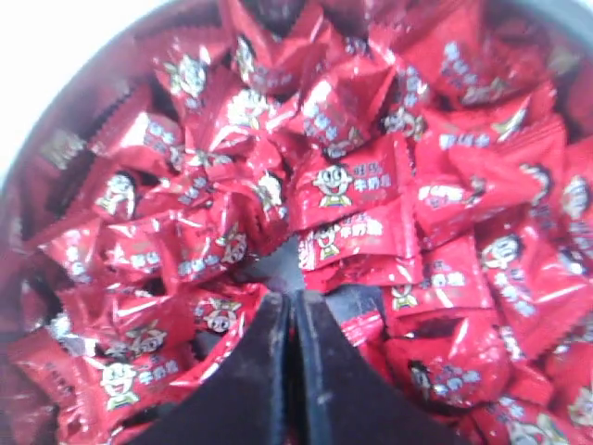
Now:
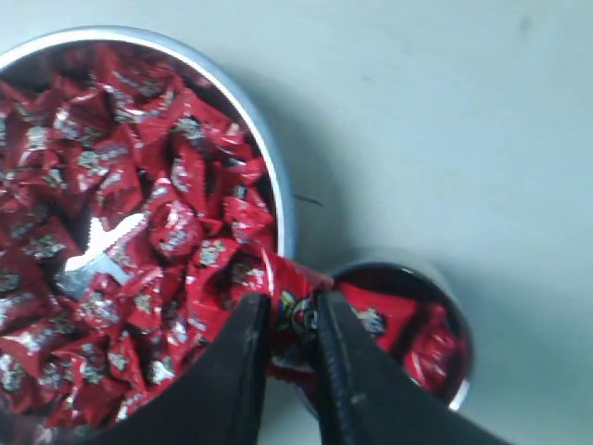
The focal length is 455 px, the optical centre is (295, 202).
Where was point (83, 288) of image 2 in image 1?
hidden
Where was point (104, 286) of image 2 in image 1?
hidden
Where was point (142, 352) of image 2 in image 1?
out of view
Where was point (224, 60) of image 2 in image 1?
out of view
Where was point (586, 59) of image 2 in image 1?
out of view
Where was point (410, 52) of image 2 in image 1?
out of view
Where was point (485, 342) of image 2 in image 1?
out of view
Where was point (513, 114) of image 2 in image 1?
out of view
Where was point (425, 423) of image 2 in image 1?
on the gripper
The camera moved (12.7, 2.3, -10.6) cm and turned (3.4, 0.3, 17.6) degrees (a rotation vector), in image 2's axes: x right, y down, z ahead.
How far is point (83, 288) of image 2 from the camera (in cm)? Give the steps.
Same point in image 1: hidden, so can't triangulate
Estimated depth ~ 26.6 cm
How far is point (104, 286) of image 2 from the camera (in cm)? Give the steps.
Same point in image 1: hidden, so can't triangulate
Estimated depth ~ 26.0 cm
